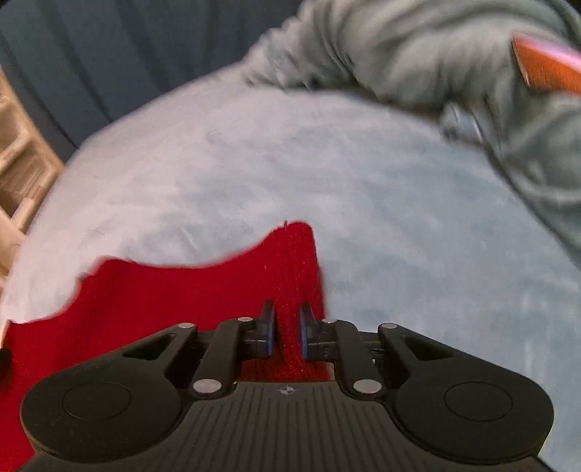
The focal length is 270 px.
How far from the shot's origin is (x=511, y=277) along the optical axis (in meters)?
0.190

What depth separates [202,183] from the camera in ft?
1.336

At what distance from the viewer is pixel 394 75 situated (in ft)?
1.229

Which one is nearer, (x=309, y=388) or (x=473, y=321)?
(x=309, y=388)

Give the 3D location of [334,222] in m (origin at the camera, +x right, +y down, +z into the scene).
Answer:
(0.048, -0.023, 0.287)

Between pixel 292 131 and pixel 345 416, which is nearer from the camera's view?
pixel 345 416

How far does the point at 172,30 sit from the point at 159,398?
4.181ft

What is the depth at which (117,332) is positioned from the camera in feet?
0.617

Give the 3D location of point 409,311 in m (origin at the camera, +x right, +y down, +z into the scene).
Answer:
(0.099, 0.056, 0.204)

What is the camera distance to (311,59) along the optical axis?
505 millimetres

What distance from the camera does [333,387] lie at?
57 millimetres

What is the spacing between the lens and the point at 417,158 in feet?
1.072

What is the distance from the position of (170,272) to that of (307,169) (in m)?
0.229

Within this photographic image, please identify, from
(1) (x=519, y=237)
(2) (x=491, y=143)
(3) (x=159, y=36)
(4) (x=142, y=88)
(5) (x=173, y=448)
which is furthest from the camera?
(4) (x=142, y=88)

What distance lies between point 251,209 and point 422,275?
214 millimetres

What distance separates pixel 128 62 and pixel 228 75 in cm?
46.6

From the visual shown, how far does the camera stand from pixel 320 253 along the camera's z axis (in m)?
0.265

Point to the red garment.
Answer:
[182, 291]
